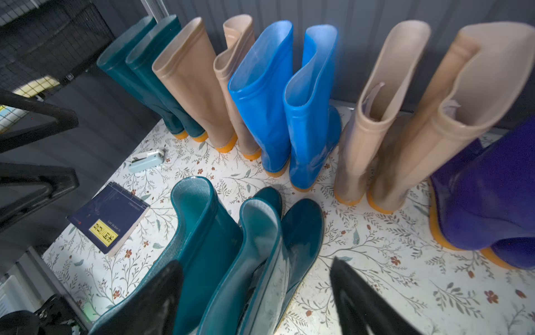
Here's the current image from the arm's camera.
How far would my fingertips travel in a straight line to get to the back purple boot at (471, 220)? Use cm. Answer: I'd put it at 35.6 cm.
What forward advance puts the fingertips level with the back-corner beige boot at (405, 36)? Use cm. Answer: That'd be 21.4 cm.
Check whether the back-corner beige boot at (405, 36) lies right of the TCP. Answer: yes
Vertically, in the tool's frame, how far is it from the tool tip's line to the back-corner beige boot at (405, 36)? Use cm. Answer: A correction of 11.6 cm up.
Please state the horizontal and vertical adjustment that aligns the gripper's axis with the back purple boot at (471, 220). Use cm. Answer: The gripper should go 30.7 cm right and 10.2 cm down.
